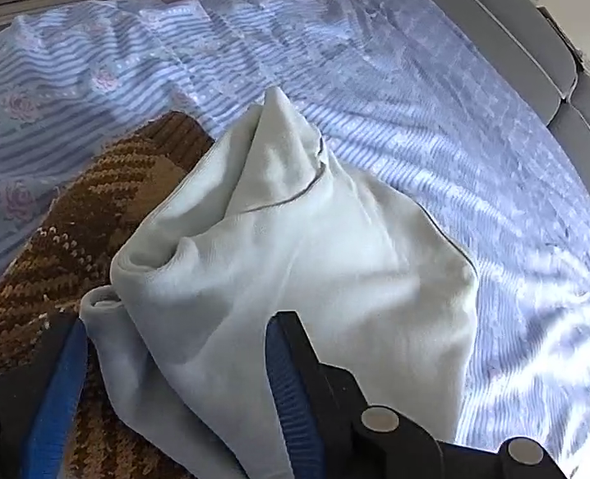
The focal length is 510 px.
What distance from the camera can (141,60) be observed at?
344 millimetres

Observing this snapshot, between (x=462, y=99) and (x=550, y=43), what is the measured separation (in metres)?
0.850

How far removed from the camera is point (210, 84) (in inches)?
15.40

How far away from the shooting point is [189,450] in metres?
0.138

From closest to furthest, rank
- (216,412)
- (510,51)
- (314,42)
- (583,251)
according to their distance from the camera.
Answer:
(216,412) < (314,42) < (583,251) < (510,51)

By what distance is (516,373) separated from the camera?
45.0 cm

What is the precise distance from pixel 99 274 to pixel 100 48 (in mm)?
224

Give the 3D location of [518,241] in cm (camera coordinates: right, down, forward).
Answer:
(33.4, 0.8, 70.0)

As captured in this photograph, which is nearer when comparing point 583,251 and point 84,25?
point 84,25

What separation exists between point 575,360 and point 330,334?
23.60 inches

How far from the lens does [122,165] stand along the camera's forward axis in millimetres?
213

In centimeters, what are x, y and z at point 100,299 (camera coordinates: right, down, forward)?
(-5.7, 1.9, 14.2)

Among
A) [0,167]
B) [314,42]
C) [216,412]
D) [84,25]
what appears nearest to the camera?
[216,412]

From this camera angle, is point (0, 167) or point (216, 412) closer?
point (216, 412)

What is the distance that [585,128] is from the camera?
1.744 meters

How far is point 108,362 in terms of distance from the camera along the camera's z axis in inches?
5.33

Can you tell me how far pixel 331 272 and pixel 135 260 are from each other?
0.074m

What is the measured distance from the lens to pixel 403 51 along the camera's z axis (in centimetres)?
109.4

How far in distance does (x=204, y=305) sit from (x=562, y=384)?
0.544 m

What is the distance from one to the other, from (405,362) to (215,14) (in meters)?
0.439

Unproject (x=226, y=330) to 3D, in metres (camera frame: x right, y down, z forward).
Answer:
(-0.019, 0.026, 0.143)

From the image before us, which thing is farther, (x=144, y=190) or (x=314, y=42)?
(x=314, y=42)

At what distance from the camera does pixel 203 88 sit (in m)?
0.379
